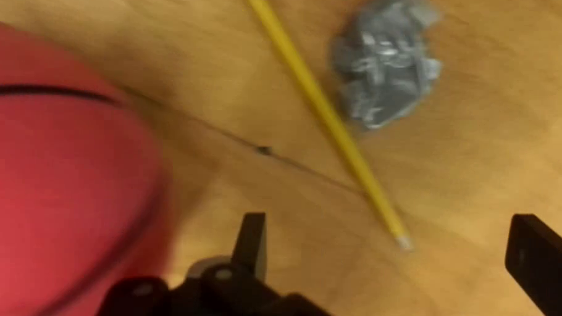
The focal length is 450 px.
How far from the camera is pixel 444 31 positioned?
20.9 cm

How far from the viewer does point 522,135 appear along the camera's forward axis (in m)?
0.23

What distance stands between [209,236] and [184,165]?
38 mm

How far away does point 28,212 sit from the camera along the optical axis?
0.11m

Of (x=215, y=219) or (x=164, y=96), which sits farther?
(x=215, y=219)

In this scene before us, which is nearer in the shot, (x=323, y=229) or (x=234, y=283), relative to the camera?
(x=234, y=283)

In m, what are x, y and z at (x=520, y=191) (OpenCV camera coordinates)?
(0.132, 0.018, 0.242)

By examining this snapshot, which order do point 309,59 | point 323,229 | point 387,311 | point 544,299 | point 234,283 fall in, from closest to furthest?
point 234,283 < point 544,299 < point 309,59 < point 323,229 < point 387,311

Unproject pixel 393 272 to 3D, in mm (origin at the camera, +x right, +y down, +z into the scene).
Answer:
(62, 63, 244)

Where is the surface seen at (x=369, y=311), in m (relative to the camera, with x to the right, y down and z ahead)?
(0.050, 0.086, 0.250)

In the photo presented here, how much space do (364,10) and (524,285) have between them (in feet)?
0.39

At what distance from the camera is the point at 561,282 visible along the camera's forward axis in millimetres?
124

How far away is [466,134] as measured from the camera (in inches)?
8.93

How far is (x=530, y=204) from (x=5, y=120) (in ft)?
0.81

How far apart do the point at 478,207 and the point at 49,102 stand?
210mm

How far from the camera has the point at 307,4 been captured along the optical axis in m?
0.20

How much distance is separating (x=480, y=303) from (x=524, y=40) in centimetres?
15.1

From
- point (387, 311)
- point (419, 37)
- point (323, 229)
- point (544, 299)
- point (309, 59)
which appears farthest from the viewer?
point (387, 311)

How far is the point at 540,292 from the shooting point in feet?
0.44

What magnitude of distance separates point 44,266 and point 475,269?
222 mm

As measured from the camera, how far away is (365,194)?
0.746 feet

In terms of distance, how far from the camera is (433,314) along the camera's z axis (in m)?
0.26
